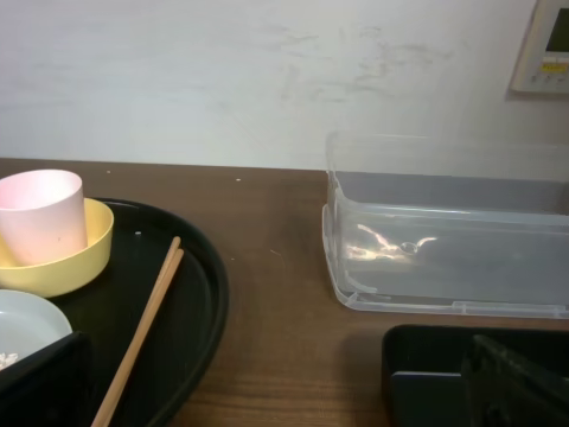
Which direction of camera yaw, right or left, would take the shallow black tray at (103, 308) farther from the middle of the image? -> Right
If the camera rolled a full turn around its lens axis, which side of the image would the pink cup be on, left or right? -> Left
Would taping a card over the right half of the image leave the pink cup mostly uncovered? -> Yes
